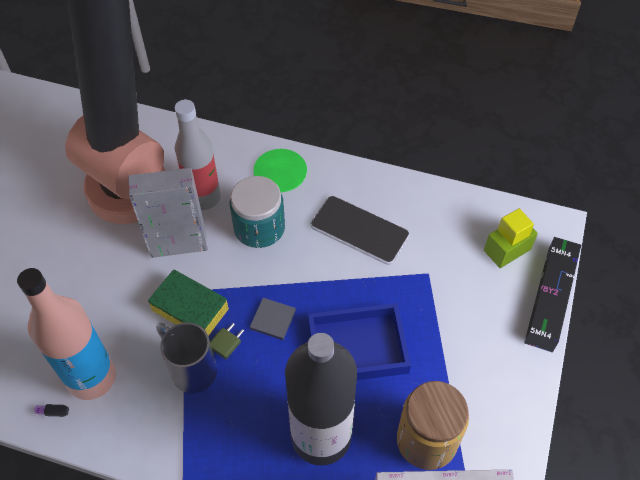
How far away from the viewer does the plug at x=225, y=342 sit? about 1.22 meters
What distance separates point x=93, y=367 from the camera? about 1.12 meters
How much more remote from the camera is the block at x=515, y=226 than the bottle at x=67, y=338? about 0.22 meters
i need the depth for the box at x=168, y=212 about 1.22 meters
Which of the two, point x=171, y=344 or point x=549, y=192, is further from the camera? point x=549, y=192
